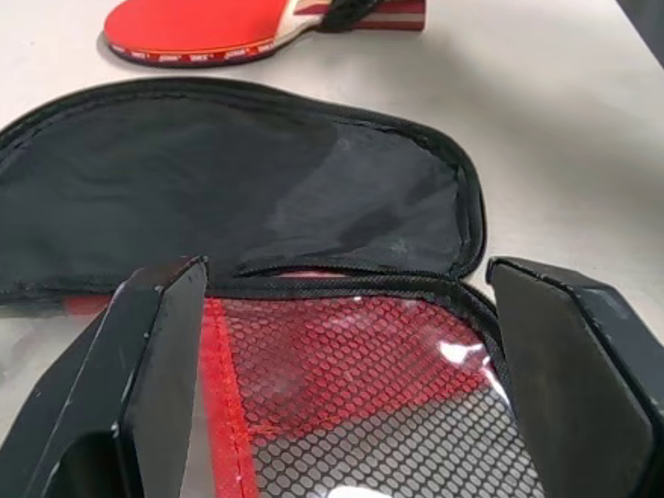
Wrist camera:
Of the surface at (549, 152) and the surface at (558, 32), the camera is farther from the surface at (558, 32).
In this image, the depth of the surface at (288, 103) is roughly thirty-seven centimetres.
From the lens, the surface at (129, 483) is about six centimetres away.
Measured from the camera, the farther of the surface at (471, 29) and the surface at (204, 199) is the surface at (471, 29).
The surface at (215, 232) is at a depth of twenty-nine centimetres.
